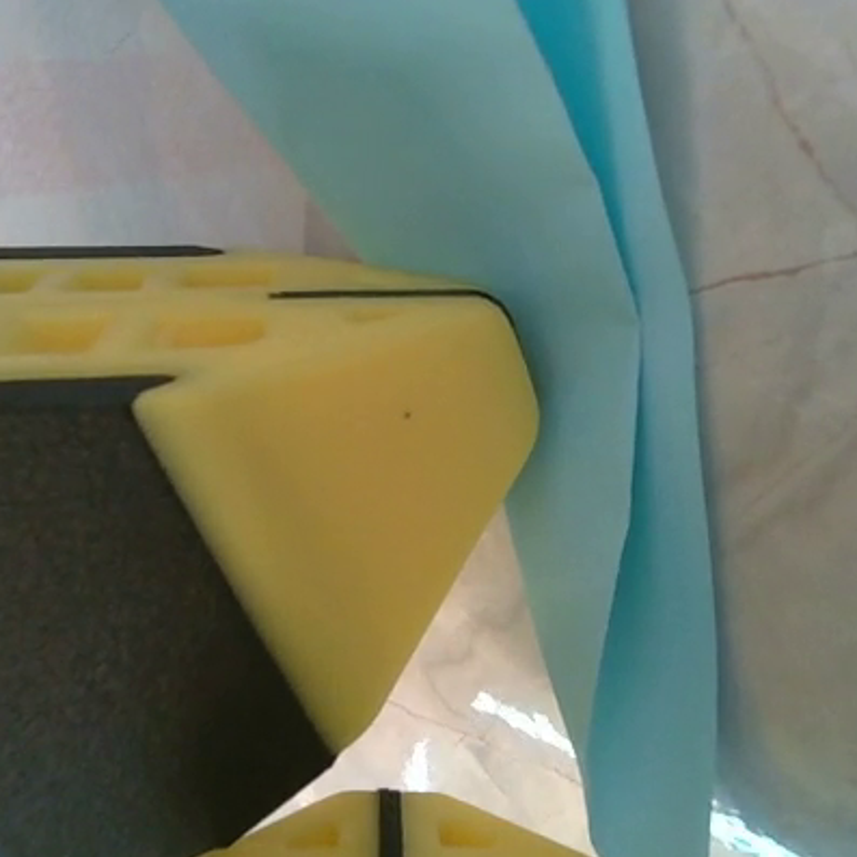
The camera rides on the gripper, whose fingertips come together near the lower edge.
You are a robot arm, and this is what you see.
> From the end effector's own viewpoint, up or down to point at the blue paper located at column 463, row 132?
Up.
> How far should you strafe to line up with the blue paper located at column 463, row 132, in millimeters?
Right: 6 mm.
